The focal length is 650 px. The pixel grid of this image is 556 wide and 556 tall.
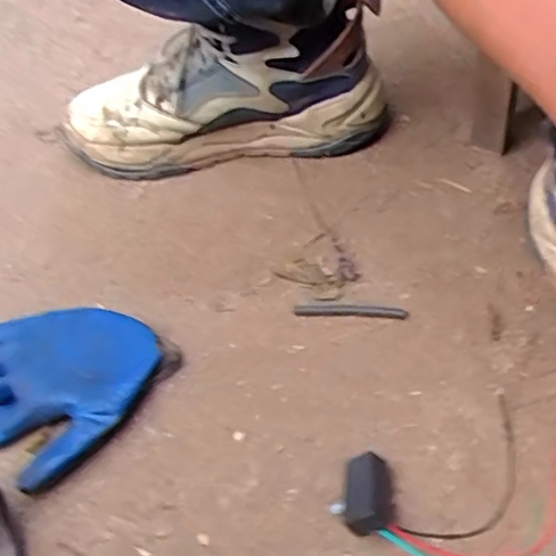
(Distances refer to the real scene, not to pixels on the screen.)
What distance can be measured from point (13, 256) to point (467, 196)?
1.279ft

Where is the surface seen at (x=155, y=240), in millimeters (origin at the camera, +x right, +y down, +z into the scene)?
(-101, -30, 566)

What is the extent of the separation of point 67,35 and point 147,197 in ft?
0.916

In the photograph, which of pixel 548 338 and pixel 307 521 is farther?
pixel 548 338

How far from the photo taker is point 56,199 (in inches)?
24.64

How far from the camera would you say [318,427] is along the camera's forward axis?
0.436 m

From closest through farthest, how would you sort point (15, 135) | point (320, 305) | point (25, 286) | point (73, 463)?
point (73, 463)
point (320, 305)
point (25, 286)
point (15, 135)

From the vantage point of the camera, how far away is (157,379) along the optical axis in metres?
0.476

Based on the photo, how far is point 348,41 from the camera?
0.511m

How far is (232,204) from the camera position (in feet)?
1.878

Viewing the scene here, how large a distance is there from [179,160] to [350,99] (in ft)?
0.526

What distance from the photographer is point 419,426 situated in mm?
427

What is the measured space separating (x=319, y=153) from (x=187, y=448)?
0.928ft

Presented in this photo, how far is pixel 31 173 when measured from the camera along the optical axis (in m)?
0.650

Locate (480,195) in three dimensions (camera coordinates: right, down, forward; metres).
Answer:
(0.169, -0.069, 0.535)

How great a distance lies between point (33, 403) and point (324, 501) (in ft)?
0.688

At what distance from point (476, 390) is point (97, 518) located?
10.39 inches

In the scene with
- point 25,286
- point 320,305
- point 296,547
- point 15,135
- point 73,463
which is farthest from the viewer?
point 15,135

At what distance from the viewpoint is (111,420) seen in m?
0.445

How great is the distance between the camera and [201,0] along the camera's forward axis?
447 mm

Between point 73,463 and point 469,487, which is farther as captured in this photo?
point 73,463

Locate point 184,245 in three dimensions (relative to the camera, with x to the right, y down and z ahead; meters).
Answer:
(-0.076, -0.026, 0.557)
